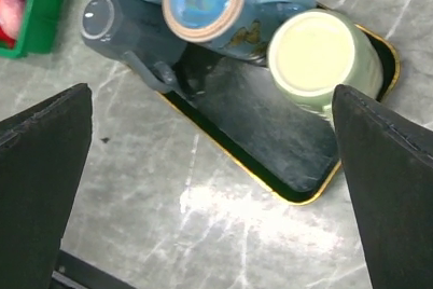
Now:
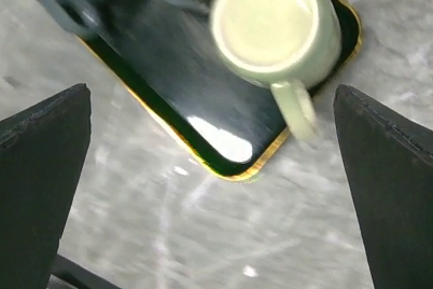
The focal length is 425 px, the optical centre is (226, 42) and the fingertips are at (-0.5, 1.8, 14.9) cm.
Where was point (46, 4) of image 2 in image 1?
[135, 65]
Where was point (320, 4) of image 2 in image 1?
[354, 36]
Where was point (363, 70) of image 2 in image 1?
[406, 96]
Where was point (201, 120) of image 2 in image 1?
[267, 154]
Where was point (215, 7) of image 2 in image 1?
[270, 47]
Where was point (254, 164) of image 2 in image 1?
[319, 190]
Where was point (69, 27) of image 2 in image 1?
[152, 84]
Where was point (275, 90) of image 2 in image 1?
[325, 110]
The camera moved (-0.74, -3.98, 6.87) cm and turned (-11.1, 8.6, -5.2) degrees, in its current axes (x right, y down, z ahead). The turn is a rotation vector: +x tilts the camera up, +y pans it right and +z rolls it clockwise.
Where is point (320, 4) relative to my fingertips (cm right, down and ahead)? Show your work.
Same point in image 1: (354, 36)
Lens distortion: small
Without the rotation = (354, 36) rotated by (11.1, -8.6, 5.2) degrees = (292, -37)
Shift in y = -37 - 4 = -41 px
Pixels from centre = -37 - 42 = -79 px
Depth = (focal length × move down - pixels from centre × move ahead) / shift = (425 × (-3.98) - (-79) × 6.87) / (-41) = (-1691.5 - (-542.73)) / (-41) = -1148.77 / (-41) = 28.0 cm
Right of the camera = (x - centre x) × depth / focal length = (320 - 226) × 28.0 / 425 = 6.2 cm
Down from the camera = (y - centre y) × depth / focal length = (4 - 42) × 28.0 / 425 = -2.5 cm
Offset = (right, down, depth) - fingertips = (6.2, -2.5, 28.0) - (-0.5, 1.8, 14.9) = (6.7, -4.3, 13.1) cm
Is that point where the fingertips would close? no
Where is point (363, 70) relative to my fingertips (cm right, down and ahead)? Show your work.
Same point in image 1: (406, 96)
Lens distortion: small
Without the rotation = (406, 96) rotated by (11.1, -8.6, 5.2) degrees = (332, 25)
Shift in y = 25 - 70 = -45 px
Pixels from centre = 25 - 42 = -17 px
Depth = (focal length × move down - pixels from centre × move ahead) / shift = (425 × (-3.98) - (-17) × 6.87) / (-45) = (-1691.5 - (-116.79)) / (-45) = -1574.71 / (-45) = 35.0 cm
Right of the camera = (x - centre x) × depth / focal length = (363 - 226) × 35.0 / 425 = 11.3 cm
Down from the camera = (y - centre y) × depth / focal length = (70 - 42) × 35.0 / 425 = 2.3 cm
Offset = (right, down, depth) - fingertips = (11.3, 2.3, 35.0) - (-0.5, 1.8, 14.9) = (11.8, 0.5, 20.1) cm
Is that point where the fingertips would close? no
